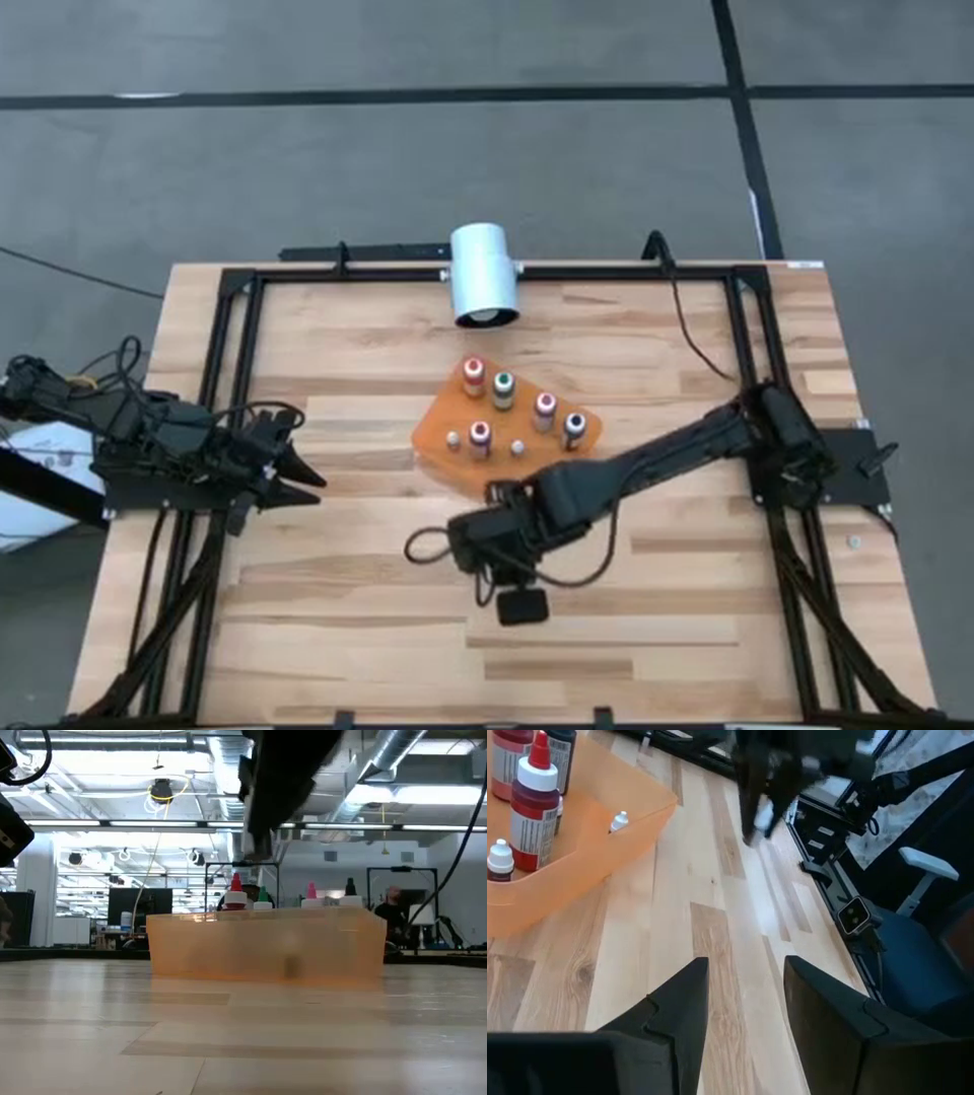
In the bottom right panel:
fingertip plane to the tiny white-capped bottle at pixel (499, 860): 0.156 m
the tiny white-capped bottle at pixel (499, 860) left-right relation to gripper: left
